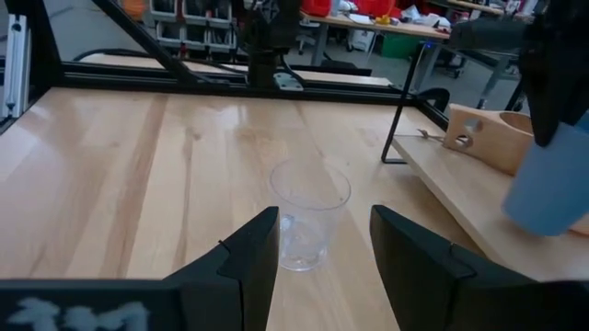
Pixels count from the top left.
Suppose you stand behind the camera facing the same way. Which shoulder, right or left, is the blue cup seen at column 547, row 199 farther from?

left

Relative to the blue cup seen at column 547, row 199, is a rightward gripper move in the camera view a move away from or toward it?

toward

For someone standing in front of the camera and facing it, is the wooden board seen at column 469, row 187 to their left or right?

left

